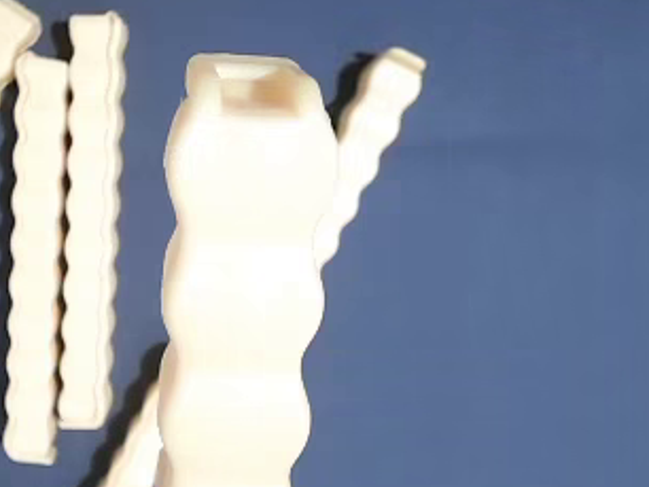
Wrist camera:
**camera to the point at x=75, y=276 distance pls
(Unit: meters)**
Its depth is about 0.172 m.

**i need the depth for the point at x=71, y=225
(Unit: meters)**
Maybe 0.171 m.

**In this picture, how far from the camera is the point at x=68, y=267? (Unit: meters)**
The point at x=68, y=267 sits about 0.172 m away.

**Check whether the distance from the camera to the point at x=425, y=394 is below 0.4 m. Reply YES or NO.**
YES

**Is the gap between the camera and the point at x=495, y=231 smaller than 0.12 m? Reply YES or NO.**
NO

